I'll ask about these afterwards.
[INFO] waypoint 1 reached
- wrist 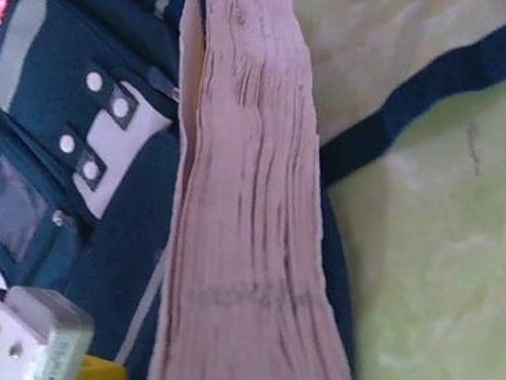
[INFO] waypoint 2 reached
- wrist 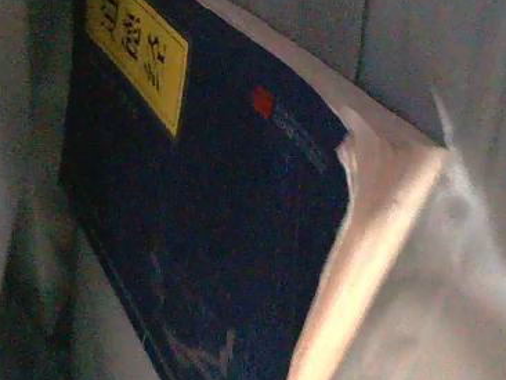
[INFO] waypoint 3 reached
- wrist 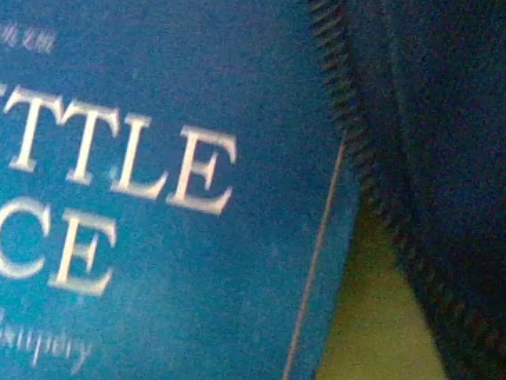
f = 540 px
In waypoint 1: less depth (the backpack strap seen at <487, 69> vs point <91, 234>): The backpack strap seen at <487, 69>
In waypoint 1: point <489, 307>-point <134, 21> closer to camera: Point <489, 307>
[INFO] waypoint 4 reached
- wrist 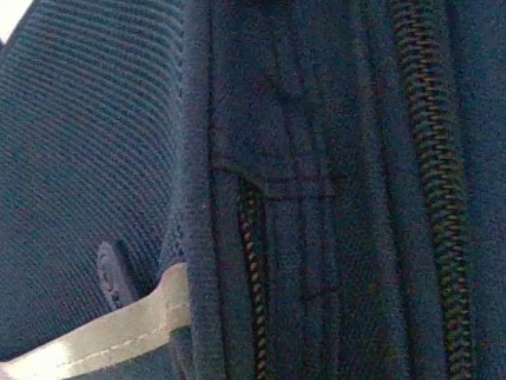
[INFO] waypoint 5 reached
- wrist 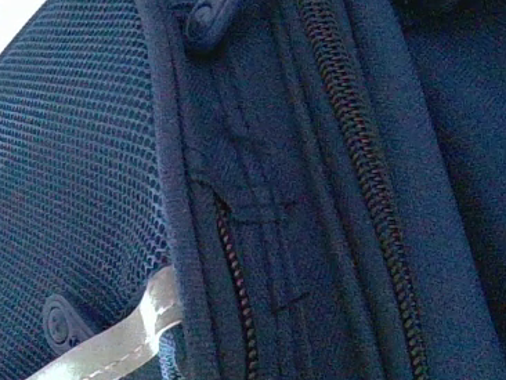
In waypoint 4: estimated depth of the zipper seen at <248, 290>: 8 cm
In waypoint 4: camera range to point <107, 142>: 12 cm
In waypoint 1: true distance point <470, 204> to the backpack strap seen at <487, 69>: 6 cm
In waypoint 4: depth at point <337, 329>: 10 cm
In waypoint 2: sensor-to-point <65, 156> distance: 21 cm
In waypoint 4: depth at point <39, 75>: 13 cm
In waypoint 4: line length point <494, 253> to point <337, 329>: 3 cm
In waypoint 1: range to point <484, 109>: 25 cm
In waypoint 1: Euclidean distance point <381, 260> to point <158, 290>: 13 cm
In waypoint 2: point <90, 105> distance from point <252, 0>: 8 cm
